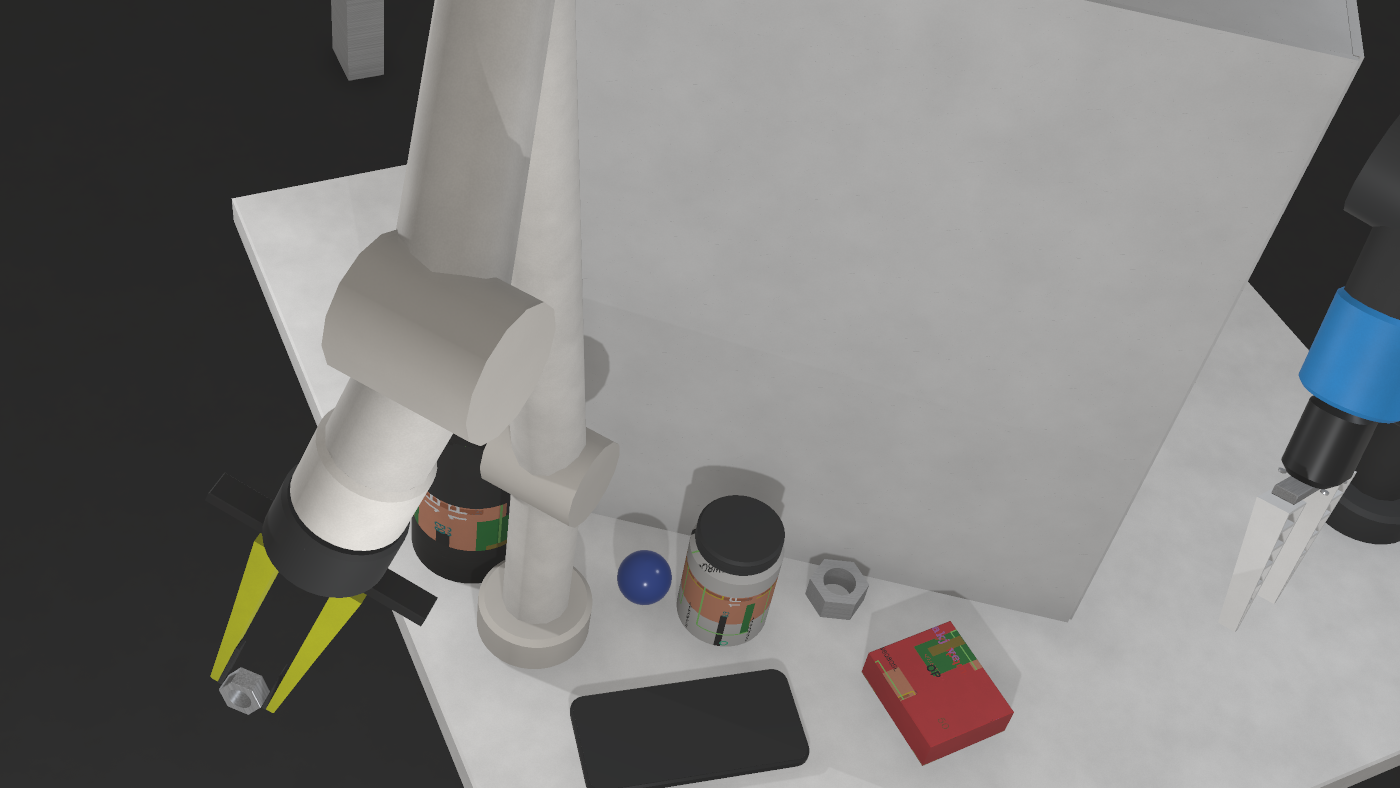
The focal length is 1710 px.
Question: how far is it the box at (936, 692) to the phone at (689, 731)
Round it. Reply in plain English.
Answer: A straight line from the box at (936, 692) to the phone at (689, 731) would be 0.2 meters long.

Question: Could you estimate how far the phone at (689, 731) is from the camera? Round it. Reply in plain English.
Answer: The range from the camera to the phone at (689, 731) is 1.2 meters.

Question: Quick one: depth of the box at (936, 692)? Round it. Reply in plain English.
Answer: Relative to the camera, the box at (936, 692) sits at a depth of 1.2 meters.

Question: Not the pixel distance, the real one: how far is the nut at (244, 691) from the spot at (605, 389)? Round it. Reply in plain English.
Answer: Straight-line distance, the nut at (244, 691) to the spot at (605, 389): 0.4 meters.

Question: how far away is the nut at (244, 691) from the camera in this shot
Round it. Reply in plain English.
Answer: The nut at (244, 691) has a depth from the camera of 0.8 meters.

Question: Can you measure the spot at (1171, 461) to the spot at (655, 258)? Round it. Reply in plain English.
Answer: The distance of the spot at (1171, 461) from the spot at (655, 258) is about 0.5 meters.

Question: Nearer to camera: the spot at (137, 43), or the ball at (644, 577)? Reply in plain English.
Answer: In the comparison between the spot at (137, 43) and the ball at (644, 577), the closer to the camera is the ball at (644, 577).

